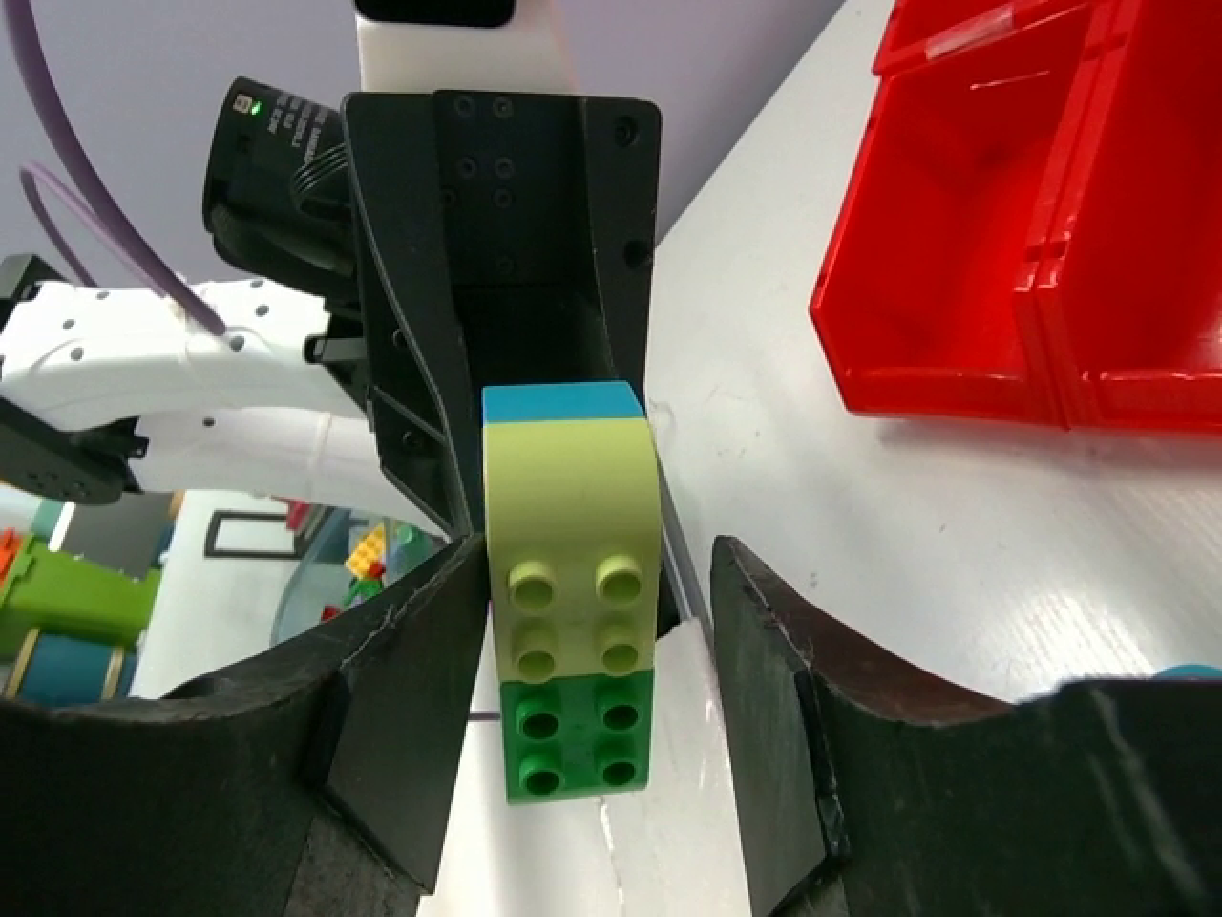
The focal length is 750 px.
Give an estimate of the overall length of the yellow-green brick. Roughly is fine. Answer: 5 cm
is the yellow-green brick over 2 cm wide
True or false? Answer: true
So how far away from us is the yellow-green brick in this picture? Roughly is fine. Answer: 14 cm
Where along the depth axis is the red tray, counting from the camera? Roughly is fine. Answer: 29 cm
